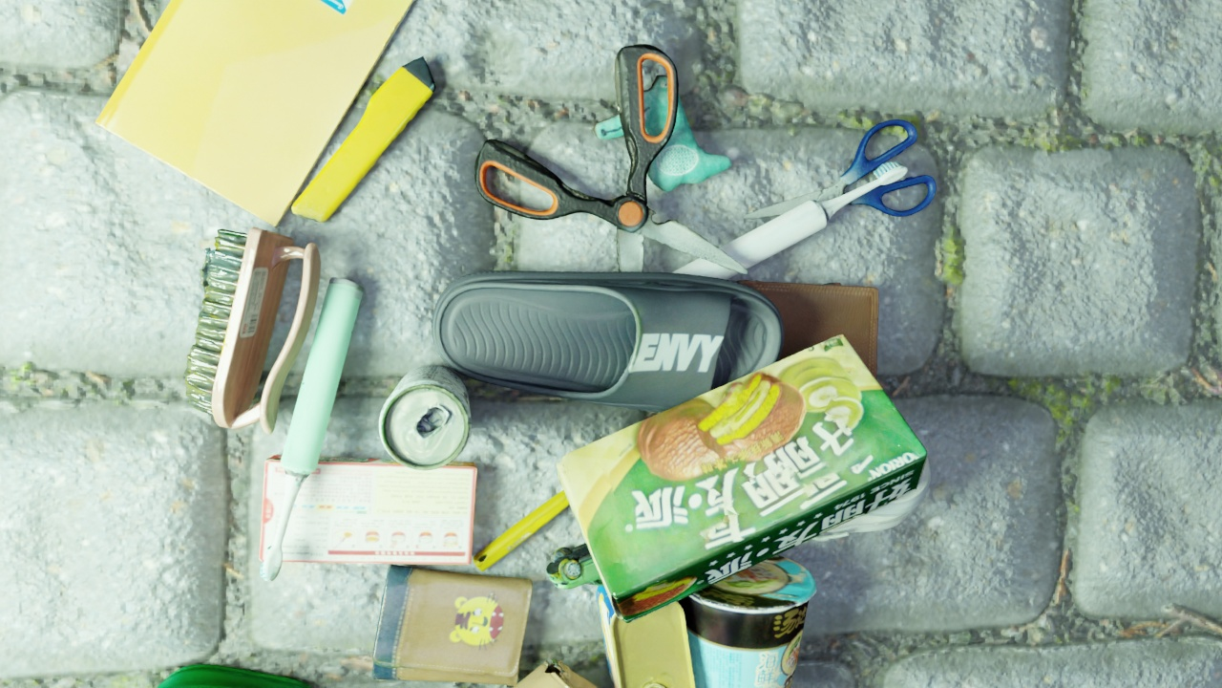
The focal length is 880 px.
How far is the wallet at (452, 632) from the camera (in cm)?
68.3
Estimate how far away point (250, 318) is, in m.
0.60
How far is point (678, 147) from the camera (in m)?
0.68
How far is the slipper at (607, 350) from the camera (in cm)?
64.9
